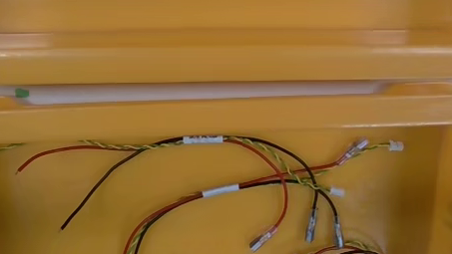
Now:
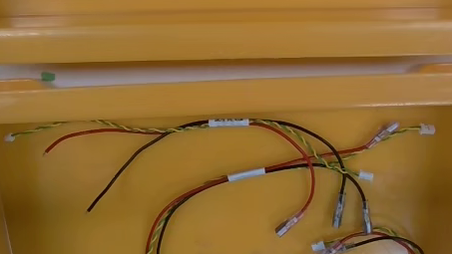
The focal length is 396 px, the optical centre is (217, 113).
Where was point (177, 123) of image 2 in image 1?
[151, 140]
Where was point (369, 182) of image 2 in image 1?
[340, 198]
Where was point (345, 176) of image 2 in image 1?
[317, 192]
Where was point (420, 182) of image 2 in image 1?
[389, 197]
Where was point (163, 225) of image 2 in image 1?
[138, 241]
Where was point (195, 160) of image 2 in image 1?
[169, 177]
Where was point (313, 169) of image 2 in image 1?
[286, 185]
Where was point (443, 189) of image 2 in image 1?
[411, 204]
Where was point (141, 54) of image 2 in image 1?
[113, 76]
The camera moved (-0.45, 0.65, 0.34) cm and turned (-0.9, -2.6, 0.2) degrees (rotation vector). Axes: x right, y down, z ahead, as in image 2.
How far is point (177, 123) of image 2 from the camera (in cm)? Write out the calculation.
Same point in image 1: (151, 140)
Lens distortion: small
Without the rotation = (151, 140) rotated by (0.9, 2.6, -0.2) degrees = (169, 134)
Shift in y = 134 - 123 = 11 px
Pixels from centre = 134 - 113 = 21 px
Depth = (focal length * move down - pixels from centre * move ahead) / shift = (396 * 0.65 - 21 * 0.34) / 11 = (257.4 - 7.14) / 11 = 250.26 / 11 = 22.8 cm
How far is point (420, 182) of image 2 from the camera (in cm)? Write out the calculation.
Same point in image 1: (389, 197)
Lens distortion: small
Without the rotation = (389, 197) rotated by (0.9, 2.6, -0.2) degrees = (410, 192)
Shift in x = 410 - 420 = -10 px
Pixels from centre = 410 - 217 = 193 px
Depth = (focal length * move right - pixels from centre * move ahead) / shift = (396 * (-0.45) - 193 * 0.34) / (-10) = (-178.2 - 65.62) / (-10) = -243.82 / (-10) = 24.4 cm
